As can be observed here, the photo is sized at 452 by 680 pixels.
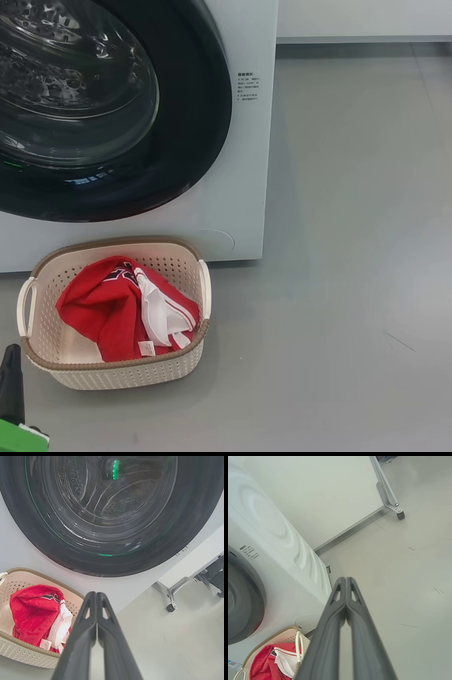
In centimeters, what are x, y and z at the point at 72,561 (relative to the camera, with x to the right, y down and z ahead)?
(-10.8, -1.6, 45.4)

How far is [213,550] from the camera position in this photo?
1.137 metres

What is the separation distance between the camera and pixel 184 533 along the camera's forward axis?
40.2cm

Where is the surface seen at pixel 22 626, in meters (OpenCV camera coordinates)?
(-0.232, 0.153, 0.410)

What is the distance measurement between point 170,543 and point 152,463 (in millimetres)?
181

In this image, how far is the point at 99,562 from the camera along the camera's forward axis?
45.1cm

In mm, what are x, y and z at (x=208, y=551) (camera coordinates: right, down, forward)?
(619, -102, 1153)

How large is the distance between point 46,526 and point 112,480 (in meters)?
0.196

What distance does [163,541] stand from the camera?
0.417m

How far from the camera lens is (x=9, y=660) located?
401mm

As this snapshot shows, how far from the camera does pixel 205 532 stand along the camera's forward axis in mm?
454

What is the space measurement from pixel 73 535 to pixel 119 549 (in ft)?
0.406

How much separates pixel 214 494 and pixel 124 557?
22.7cm

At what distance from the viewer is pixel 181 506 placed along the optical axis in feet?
1.299

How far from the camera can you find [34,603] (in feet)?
1.365

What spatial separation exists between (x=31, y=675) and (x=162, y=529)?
1.672 ft

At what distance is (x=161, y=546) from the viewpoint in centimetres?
41.9

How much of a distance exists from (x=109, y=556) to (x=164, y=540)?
13.8 centimetres
